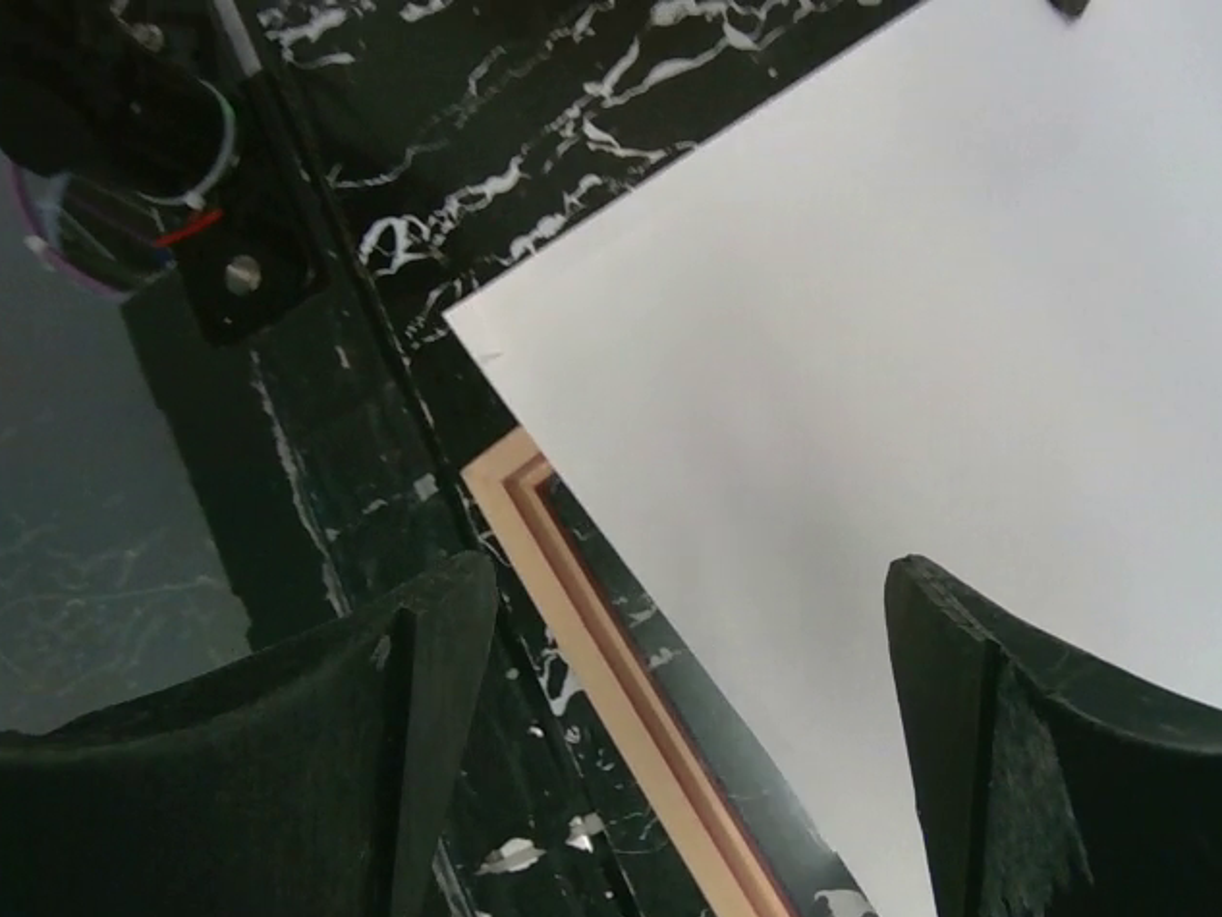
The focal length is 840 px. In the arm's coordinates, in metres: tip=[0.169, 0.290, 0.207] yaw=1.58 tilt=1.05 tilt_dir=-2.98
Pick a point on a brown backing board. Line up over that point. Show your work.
Brown backing board: at (508, 473)
Going straight down, the gripper lands at: (827, 586)
Offset right in the image ≈ -0.128 m
Offset up in the image ≈ 0.047 m
Image right, in the arm's axes = (cos(yaw), sin(yaw)) = (cos(1.58), sin(1.58)) = (-0.009, 1.000)
Image up, in the arm's axes = (-sin(yaw), cos(yaw)) = (-1.000, -0.009)
Move = offset right × image right + offset up × image up = -0.128 × (-0.009, 1.000) + 0.047 × (-1.000, -0.009) = (-0.046, -0.128) m
Goal = tip + move = (0.169, 0.290) + (-0.046, -0.128) = (0.123, 0.162) m
Length of the move = √((-0.046)² + (-0.128)²) = 0.136 m
Lined up already (within 0.02 m)? 0.136 ≥ 0.02, so no
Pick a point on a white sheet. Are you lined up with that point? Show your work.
White sheet: at (900, 336)
Going straight down, the gripper lands at: (827, 586)
Offset right in the image ≈ 0.036 m
Offset up in the image ≈ 0.073 m
Image right, in the arm's axes = (cos(yaw), sin(yaw)) = (cos(1.58), sin(1.58)) = (-0.009, 1.000)
Image up, in the arm's axes = (-sin(yaw), cos(yaw)) = (-1.000, -0.009)
Move = offset right × image right + offset up × image up = 0.036 × (-0.009, 1.000) + 0.073 × (-1.000, -0.009) = (-0.073, 0.035) m
Goal = tip + move = (0.169, 0.290) + (-0.073, 0.035) = (0.096, 0.325) m
Length of the move = √((-0.073)² + 0.035²) = 0.081 m
Lined up (within 0.02 m)? 0.081 ≥ 0.02, so no
